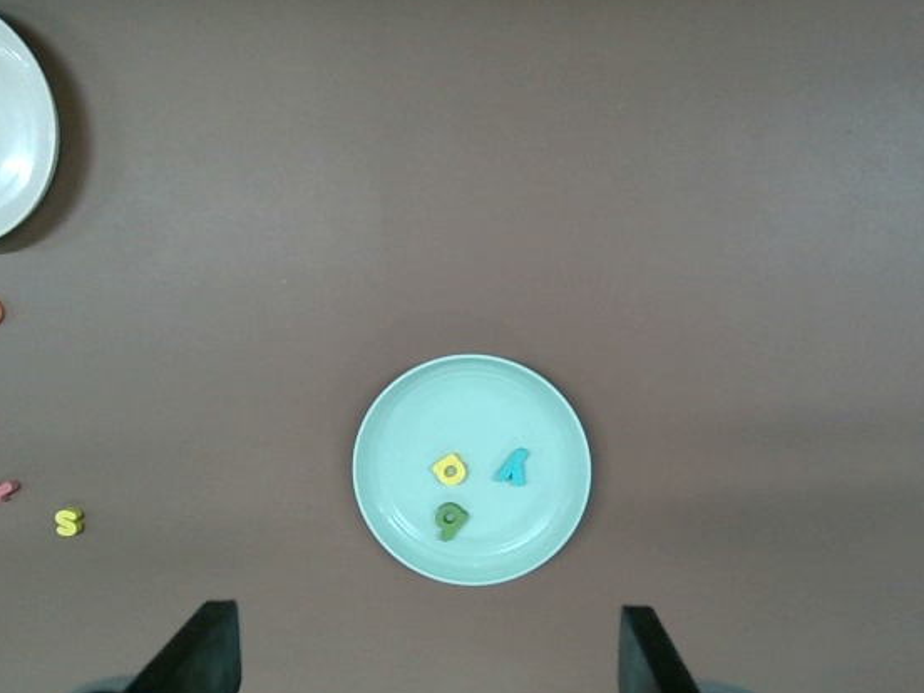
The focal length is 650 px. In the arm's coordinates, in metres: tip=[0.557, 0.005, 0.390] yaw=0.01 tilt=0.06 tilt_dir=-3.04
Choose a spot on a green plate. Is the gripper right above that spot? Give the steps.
Green plate: pixel (479, 407)
Spot straight below the gripper: (488, 399)
Offset right in the image ≈ -0.008 m
Offset up in the image ≈ -0.007 m
Image right, in the arm's axes = (cos(yaw), sin(yaw)) = (cos(0.01), sin(0.01)) = (1.000, 0.010)
Image up, in the arm's axes = (-sin(yaw), cos(yaw)) = (-0.010, 1.000)
Move = offset right * image right + offset up * image up = -0.008 * (1.000, 0.010) + (-0.007) * (-0.010, 1.000) = (-0.008, -0.007) m
Target = tip + move = (0.557, 0.005) + (-0.008, -0.007) = (0.549, -0.002) m
Length of the move = sqrt((-0.008)^2 + (-0.007)^2) = 0.011 m
Lined up (within 0.02 m)? 0.011 < 0.02, so yes
